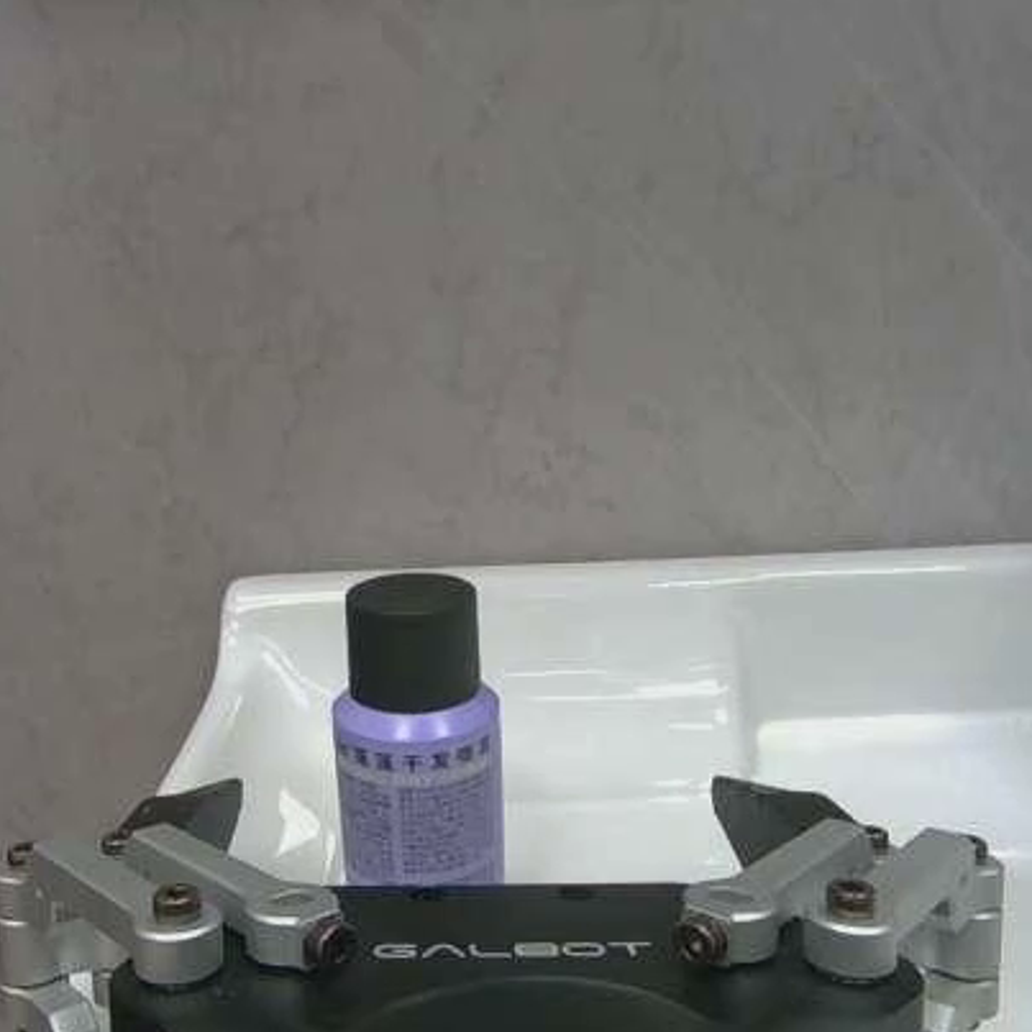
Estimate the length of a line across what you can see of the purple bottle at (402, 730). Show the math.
Physical span ≈ 4.0 cm
Edges: (333, 733), (497, 726)
Span in the image = √((497 − 333)² + (733 − 726)²) = 164 px
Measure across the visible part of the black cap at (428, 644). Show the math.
Physical span ≈ 3.1 cm
Edges: (349, 644), (477, 644)
Span in the image = 477 − 349 = 128 px
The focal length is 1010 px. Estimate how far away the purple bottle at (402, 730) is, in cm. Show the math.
Distance from the camera = focal length × physical span ÷ span in the image = 1010 × 4.0 ÷ 164 = 24.6 cm
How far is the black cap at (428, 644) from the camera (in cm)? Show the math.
Distance from the camera = focal length × physical span ÷ span in the image = 1010 × 3.1 ÷ 128 = 24.5 cm
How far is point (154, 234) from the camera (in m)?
0.393
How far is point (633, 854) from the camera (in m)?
0.344
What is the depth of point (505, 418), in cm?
41.1
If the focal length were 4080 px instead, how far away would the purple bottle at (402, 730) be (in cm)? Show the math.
Distance from the camera = focal length × physical span ÷ span in the image = 4080 × 4.0 ÷ 164 = 99.5 cm
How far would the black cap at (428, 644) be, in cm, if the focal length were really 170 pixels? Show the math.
Distance from the camera = focal length × physical span ÷ span in the image = 170 × 3.1 ÷ 128 = 4.1 cm
